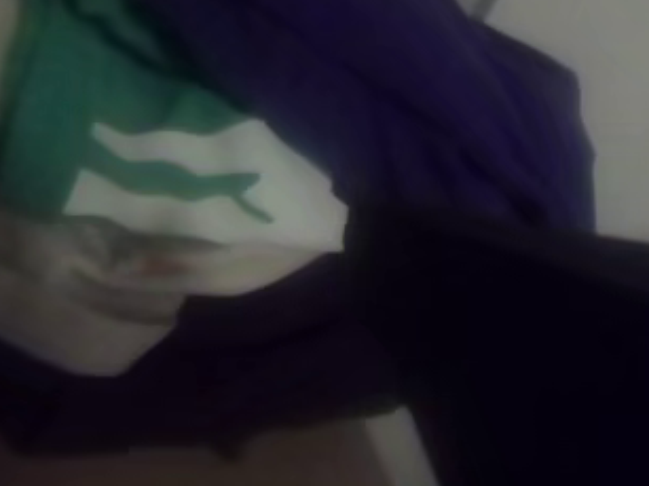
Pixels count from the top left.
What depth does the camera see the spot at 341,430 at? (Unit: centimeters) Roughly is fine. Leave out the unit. 36
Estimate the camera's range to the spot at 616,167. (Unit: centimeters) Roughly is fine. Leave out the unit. 107
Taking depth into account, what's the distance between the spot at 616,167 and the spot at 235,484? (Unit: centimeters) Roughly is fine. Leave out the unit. 94
